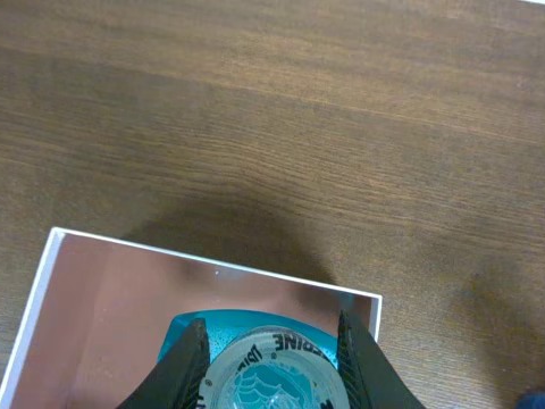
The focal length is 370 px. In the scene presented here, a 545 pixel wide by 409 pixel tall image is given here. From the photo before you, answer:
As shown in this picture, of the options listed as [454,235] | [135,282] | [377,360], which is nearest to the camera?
[377,360]

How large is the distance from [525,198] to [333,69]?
0.660 ft

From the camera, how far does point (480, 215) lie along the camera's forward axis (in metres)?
0.320

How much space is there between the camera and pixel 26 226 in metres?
0.294

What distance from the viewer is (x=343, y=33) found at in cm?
35.1

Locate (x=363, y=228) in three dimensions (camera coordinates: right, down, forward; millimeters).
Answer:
(76, 20, 312)

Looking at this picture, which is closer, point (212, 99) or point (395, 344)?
point (395, 344)

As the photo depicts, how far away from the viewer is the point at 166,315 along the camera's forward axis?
11.23 inches

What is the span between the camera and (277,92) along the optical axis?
1.094ft

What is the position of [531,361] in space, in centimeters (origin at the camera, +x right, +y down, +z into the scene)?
(20.3, 12.3, 29.7)

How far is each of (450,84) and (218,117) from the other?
0.705ft

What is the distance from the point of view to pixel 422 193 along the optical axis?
0.321 metres

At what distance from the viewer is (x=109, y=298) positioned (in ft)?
0.928

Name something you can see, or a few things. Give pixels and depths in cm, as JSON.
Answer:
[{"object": "teal mouthwash bottle", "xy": [269, 369], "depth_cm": 8.0}]

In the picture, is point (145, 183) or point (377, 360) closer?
point (377, 360)

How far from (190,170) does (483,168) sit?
0.837 feet

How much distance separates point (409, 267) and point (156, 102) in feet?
0.851

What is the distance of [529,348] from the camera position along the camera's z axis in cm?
29.9
